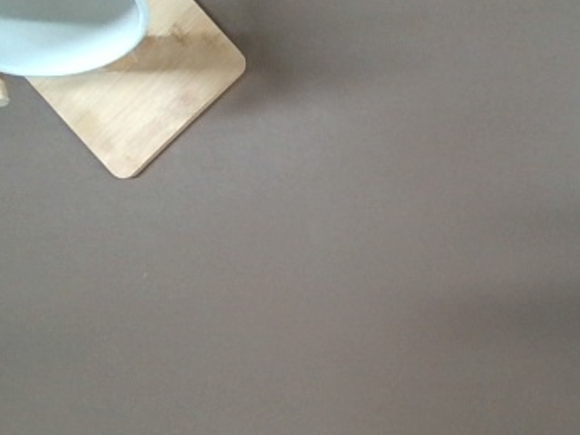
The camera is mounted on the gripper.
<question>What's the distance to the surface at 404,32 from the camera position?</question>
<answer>56.6 cm</answer>
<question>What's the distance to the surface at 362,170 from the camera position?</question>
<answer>58.3 cm</answer>
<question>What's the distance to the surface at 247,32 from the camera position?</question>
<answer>58.9 cm</answer>
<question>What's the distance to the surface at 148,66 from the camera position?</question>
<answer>59.4 cm</answer>
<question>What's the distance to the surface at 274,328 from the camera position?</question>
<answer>60.8 cm</answer>
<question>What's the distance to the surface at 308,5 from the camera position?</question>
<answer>57.8 cm</answer>
